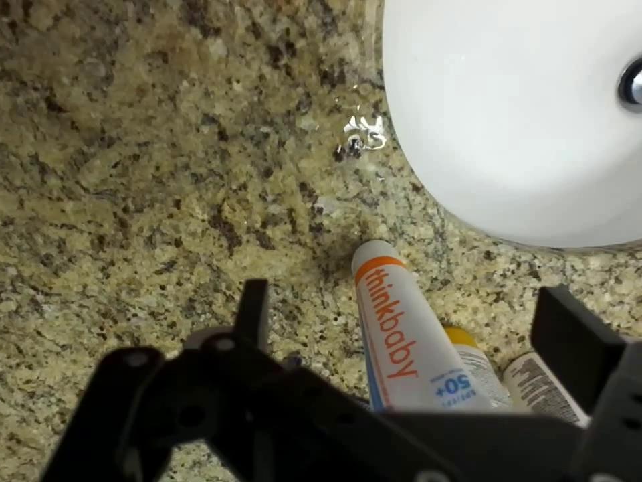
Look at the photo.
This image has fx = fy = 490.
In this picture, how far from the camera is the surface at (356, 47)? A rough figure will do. 29 centimetres
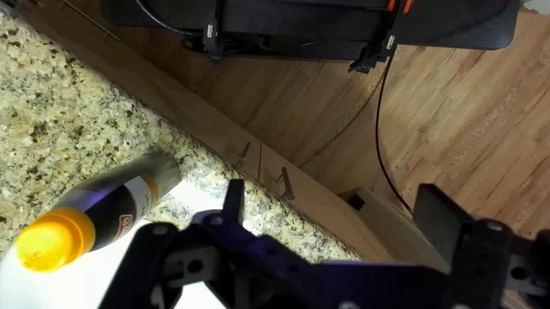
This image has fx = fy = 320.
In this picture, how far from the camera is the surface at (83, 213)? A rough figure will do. 19 centimetres
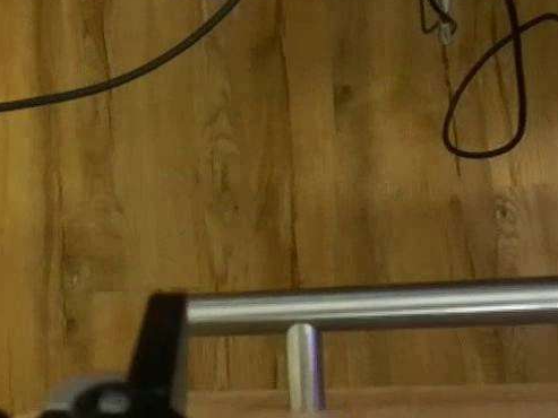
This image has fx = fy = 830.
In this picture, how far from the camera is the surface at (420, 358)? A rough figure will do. 97 centimetres
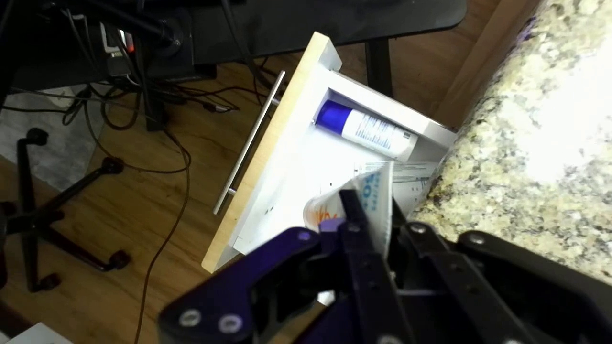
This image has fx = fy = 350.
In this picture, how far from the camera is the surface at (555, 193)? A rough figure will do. 30 centimetres
